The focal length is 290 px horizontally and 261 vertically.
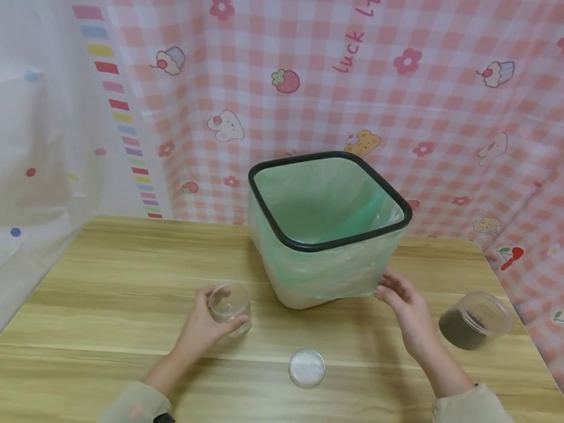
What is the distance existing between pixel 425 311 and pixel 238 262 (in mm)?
418

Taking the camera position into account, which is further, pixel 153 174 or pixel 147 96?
pixel 153 174

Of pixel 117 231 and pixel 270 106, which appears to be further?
pixel 117 231

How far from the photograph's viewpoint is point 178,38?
0.393m

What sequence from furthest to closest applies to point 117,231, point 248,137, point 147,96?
point 117,231
point 248,137
point 147,96

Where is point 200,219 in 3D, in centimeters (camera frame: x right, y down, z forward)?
(-21.0, 2.3, 76.6)

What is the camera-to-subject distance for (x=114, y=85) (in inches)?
19.67

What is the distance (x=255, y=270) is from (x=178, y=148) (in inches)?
13.22

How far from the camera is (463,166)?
0.565m

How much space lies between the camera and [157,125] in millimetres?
478

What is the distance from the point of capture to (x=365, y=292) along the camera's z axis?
1.514ft

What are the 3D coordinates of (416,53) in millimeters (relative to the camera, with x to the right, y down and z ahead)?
(197, -259, 426)

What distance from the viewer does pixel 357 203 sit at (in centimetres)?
55.1

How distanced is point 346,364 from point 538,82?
0.607 m

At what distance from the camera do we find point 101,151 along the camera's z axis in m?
0.607

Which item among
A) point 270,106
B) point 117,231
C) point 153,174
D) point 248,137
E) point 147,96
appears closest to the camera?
point 147,96

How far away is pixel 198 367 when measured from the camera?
20.85 inches

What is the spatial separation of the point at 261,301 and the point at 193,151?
36.6 centimetres

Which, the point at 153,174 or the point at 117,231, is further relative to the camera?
the point at 117,231

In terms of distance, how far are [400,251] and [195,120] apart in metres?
0.572

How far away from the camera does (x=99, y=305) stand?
0.591 m

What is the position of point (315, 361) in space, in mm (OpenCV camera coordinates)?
(58, 289, 509)

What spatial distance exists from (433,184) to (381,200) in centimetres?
19.5
